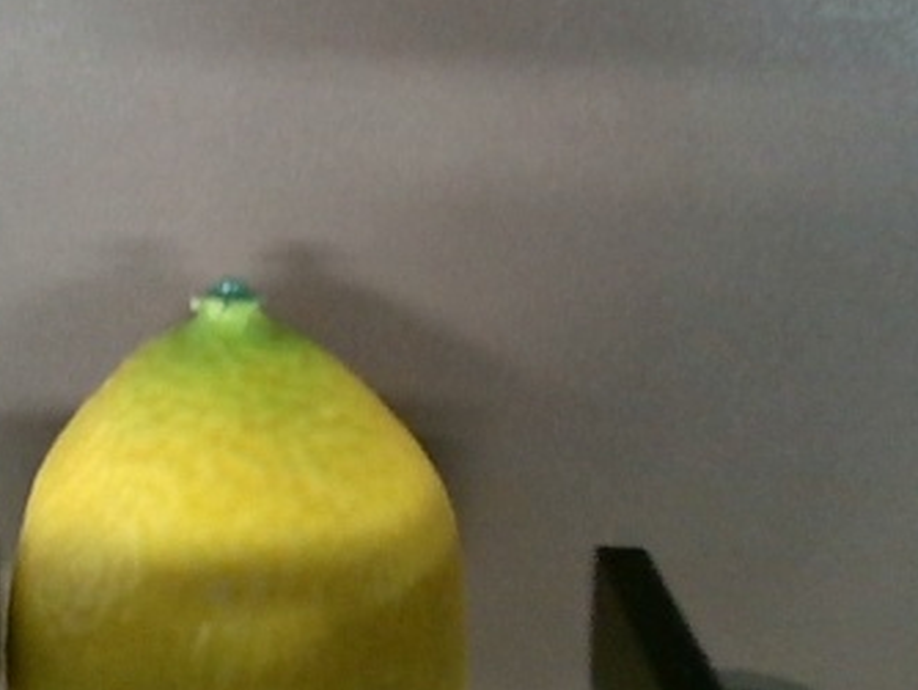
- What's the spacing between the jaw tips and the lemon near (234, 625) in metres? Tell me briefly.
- approx 0.047 meters
